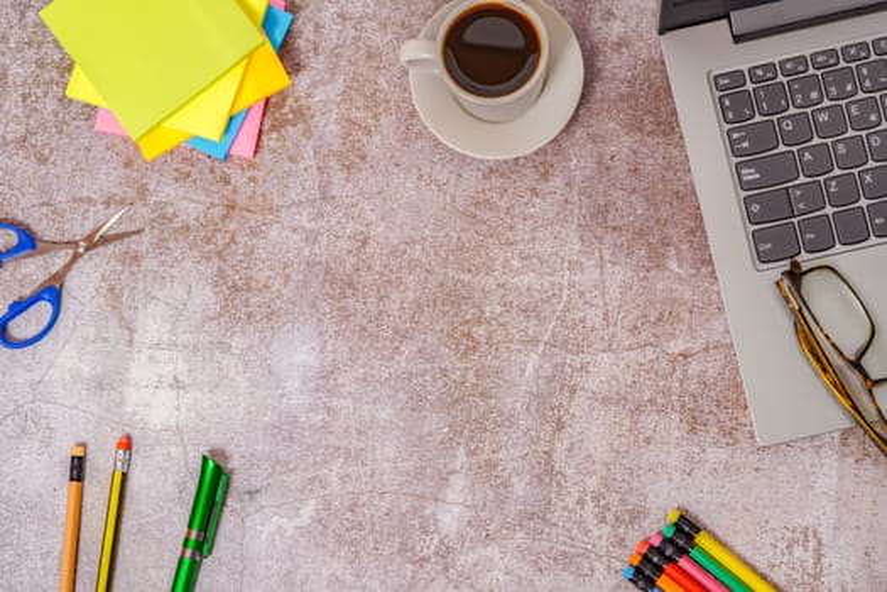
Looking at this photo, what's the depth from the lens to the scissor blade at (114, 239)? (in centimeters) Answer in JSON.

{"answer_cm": 68.8}

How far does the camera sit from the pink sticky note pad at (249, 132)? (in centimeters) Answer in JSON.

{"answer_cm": 68.2}

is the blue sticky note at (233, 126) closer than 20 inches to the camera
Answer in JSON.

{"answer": false}

